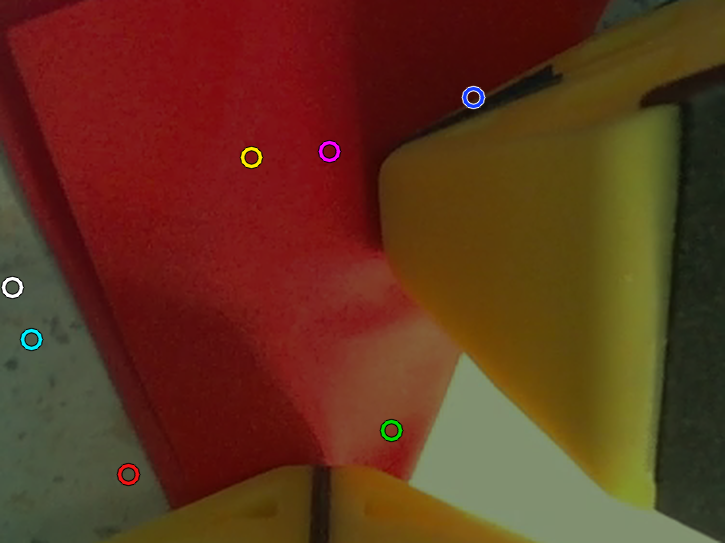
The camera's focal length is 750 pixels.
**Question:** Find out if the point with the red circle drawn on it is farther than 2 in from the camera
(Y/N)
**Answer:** Y

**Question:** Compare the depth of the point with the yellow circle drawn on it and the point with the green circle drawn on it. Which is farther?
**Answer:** the point with the green circle drawn on it

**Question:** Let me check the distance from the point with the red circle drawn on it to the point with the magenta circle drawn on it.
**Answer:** 1.6 in

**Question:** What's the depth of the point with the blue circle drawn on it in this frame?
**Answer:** 3.6 in

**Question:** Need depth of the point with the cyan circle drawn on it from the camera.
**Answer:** 2.8 in

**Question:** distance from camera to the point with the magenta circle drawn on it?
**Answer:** 3.2 in

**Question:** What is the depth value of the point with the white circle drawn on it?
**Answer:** 2.8 in

